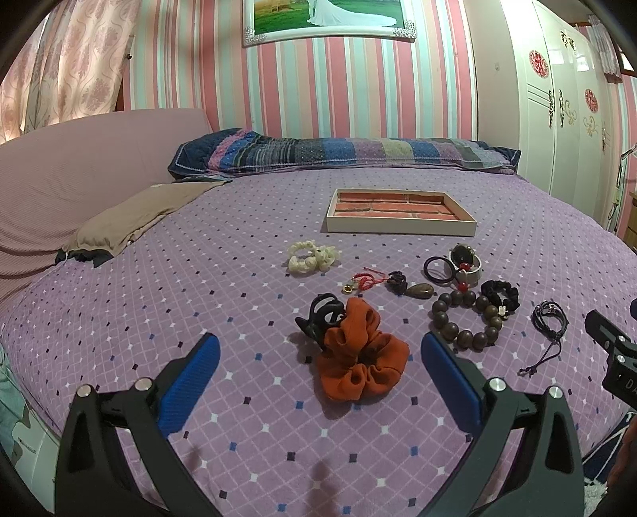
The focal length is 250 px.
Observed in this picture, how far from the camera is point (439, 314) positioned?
0.251 meters

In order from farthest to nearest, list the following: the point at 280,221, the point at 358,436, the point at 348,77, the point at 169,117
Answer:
the point at 348,77
the point at 169,117
the point at 280,221
the point at 358,436

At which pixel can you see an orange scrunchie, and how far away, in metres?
[360,358], 0.212 metres

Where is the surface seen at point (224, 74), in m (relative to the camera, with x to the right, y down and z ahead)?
(-0.765, -1.513, 1.457)

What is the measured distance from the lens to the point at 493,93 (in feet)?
3.767

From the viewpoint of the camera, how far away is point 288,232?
1.691 feet

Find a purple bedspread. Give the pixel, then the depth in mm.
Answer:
(199, 278), 367 mm

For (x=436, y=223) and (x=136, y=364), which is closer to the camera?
(x=136, y=364)

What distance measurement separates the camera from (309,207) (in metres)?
0.660

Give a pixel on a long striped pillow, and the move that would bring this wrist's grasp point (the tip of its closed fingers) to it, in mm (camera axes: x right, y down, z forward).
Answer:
(342, 153), offset (126, -596, 1064)

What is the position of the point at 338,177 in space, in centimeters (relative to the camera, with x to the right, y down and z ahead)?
(8.3, -35.0, 99.2)

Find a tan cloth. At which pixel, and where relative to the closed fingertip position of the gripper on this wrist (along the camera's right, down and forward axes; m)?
(135, 215), offset (-0.625, -0.191, 0.527)

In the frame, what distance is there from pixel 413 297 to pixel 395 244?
15.8 cm

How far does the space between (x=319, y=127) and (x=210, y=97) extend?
38.58 inches

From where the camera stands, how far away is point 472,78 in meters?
1.293

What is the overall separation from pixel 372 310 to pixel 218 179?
118.6cm

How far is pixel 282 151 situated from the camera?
1.238 meters

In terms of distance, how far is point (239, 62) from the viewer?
1.402m

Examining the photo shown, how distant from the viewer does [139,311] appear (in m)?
0.292

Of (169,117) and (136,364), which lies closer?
(136,364)

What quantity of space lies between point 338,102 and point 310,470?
198.5 cm
